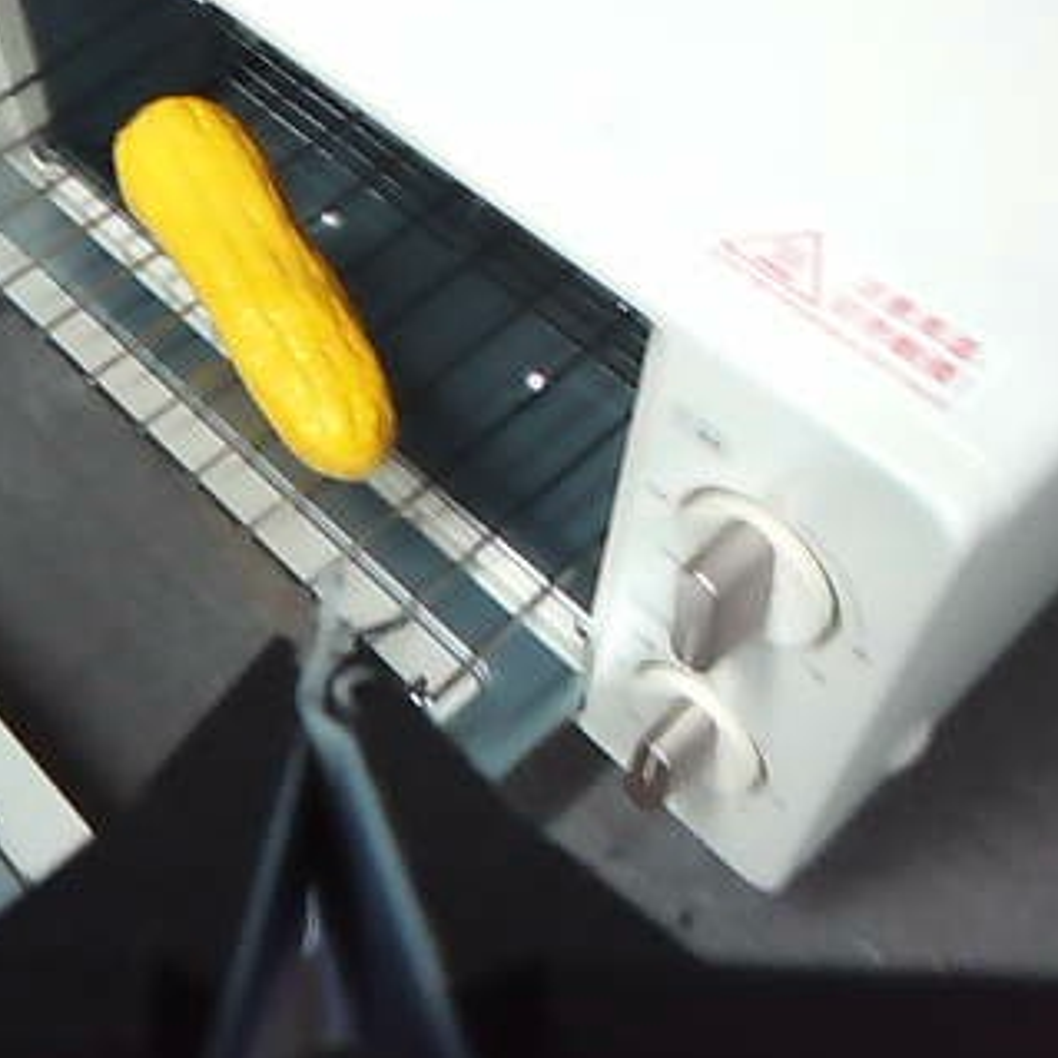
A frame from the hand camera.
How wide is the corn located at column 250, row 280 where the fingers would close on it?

around 3.5 centimeters

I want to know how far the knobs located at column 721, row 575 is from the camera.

around 27.9 centimeters

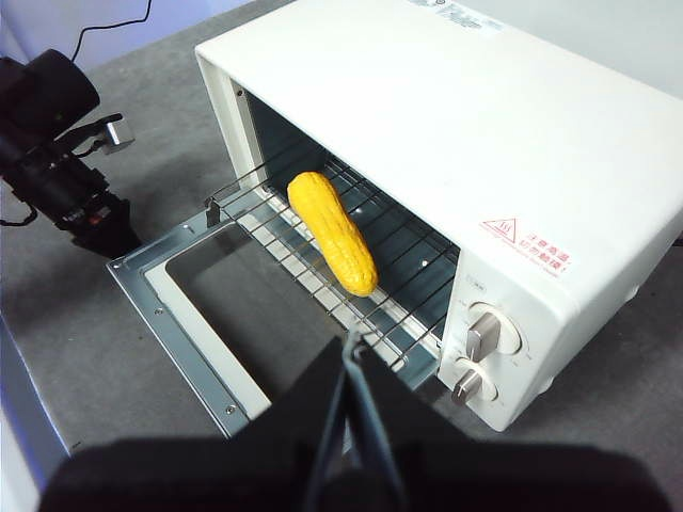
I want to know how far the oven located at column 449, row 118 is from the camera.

around 33.1 centimeters

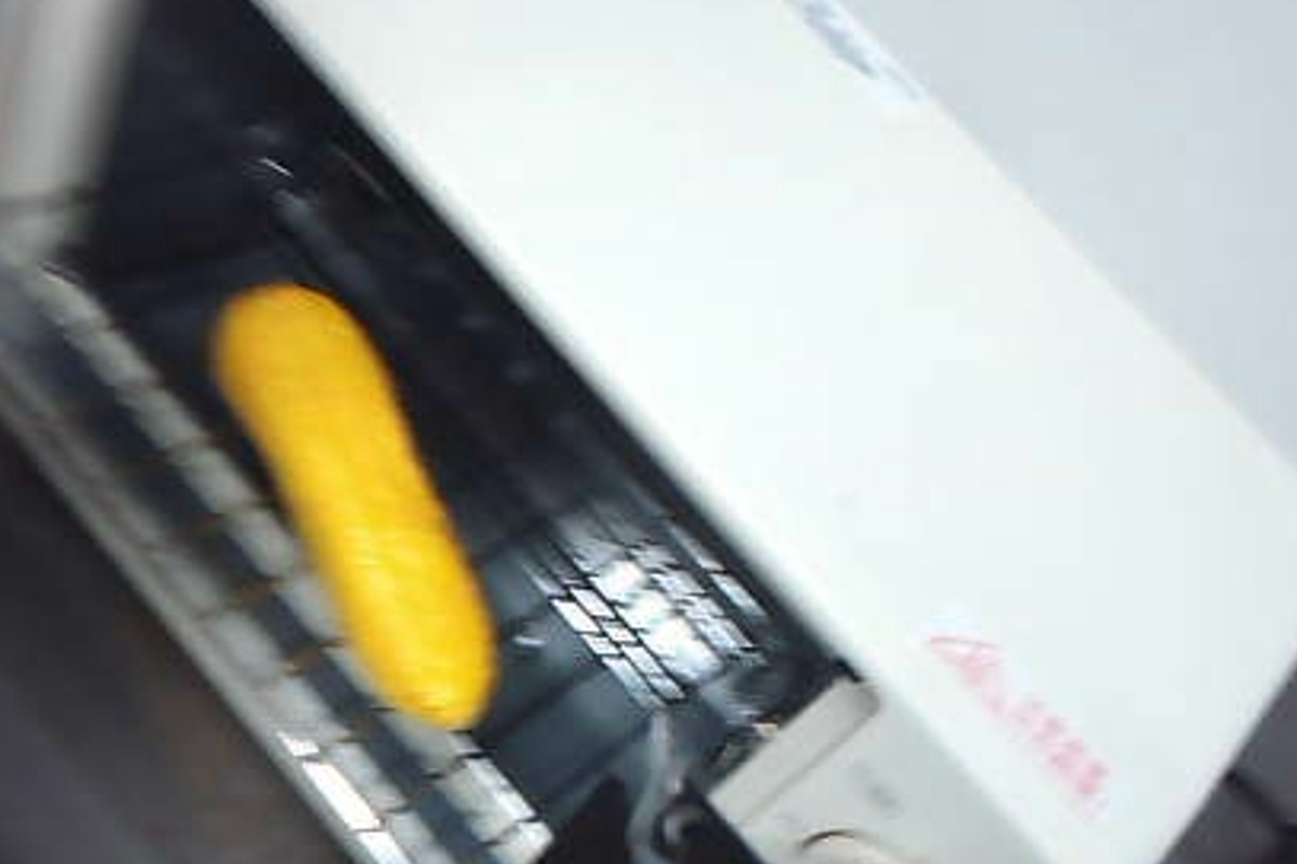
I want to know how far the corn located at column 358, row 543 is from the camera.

around 36.9 centimeters

